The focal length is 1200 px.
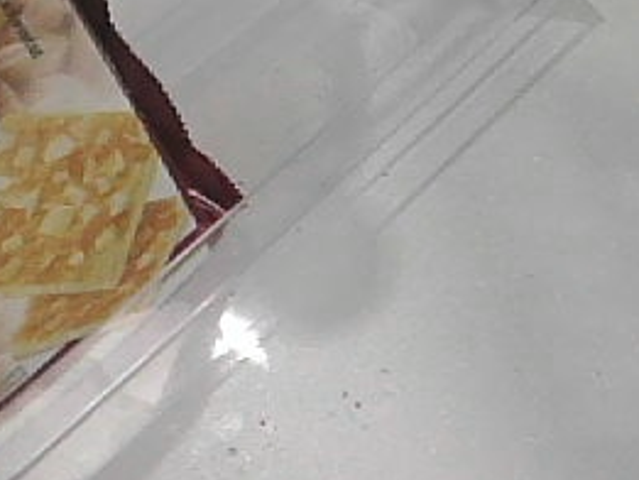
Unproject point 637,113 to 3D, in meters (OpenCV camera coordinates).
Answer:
(0.116, -0.046, 0.432)

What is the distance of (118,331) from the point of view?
1.270ft

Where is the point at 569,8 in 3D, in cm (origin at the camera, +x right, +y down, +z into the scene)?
(9.7, -9.0, 46.4)

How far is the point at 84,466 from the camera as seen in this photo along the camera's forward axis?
1.230 feet

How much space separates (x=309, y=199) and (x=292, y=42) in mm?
73

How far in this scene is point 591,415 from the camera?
368 millimetres

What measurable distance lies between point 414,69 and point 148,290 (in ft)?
0.451

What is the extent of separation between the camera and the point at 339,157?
43.4 cm

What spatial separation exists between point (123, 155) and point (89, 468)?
0.096 m

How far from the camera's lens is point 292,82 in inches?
17.91

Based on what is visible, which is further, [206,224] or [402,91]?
[402,91]

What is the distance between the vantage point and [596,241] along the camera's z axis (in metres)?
0.404

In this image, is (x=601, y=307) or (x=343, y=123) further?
(x=343, y=123)

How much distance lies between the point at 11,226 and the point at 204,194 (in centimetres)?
7.2

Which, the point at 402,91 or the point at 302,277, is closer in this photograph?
the point at 302,277

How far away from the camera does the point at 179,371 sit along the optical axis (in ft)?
1.280

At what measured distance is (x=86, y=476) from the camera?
37.3 cm

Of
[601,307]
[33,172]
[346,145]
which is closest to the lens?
[33,172]

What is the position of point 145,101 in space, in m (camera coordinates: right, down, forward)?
(-0.050, -0.040, 0.366)

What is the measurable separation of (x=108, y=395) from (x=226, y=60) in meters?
0.143

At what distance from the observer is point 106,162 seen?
35.6 centimetres

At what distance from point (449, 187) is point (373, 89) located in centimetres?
5.3

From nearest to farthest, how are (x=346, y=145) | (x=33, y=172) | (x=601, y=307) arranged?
(x=33, y=172) < (x=601, y=307) < (x=346, y=145)
